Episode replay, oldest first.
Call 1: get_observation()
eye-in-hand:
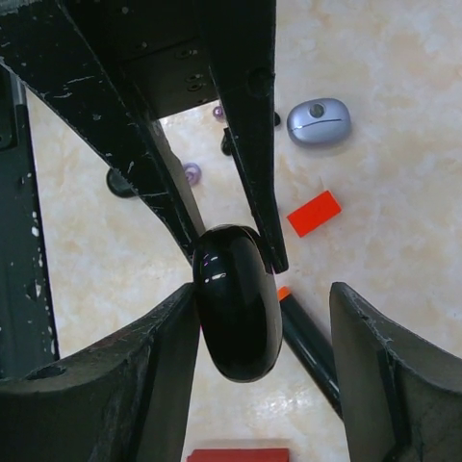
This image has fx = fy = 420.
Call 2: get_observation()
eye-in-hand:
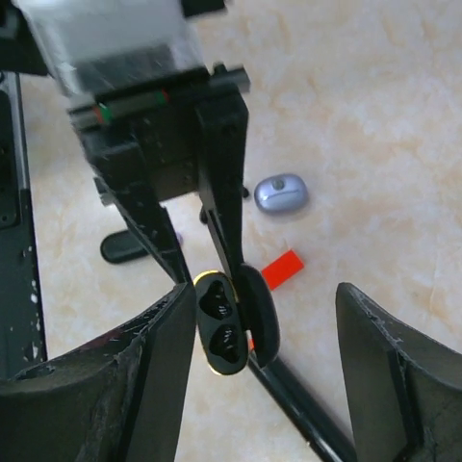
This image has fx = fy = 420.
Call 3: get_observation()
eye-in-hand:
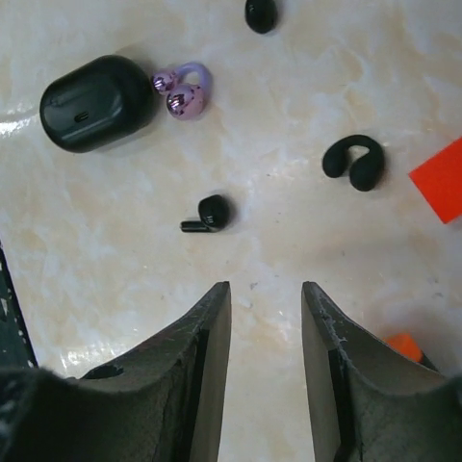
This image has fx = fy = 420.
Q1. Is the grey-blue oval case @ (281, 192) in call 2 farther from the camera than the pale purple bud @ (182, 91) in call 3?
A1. Yes

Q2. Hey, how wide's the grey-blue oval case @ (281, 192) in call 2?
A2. 2.5 inches

